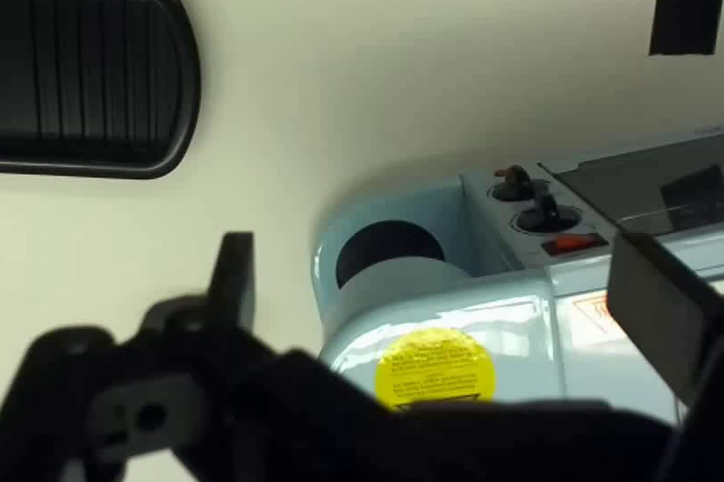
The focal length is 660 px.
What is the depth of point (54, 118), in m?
0.530
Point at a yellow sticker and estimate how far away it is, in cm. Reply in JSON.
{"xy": [433, 366], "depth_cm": 35.6}
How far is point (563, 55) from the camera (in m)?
0.515
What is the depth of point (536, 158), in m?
0.538
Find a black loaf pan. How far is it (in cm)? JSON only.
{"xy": [24, 70], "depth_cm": 52.0}
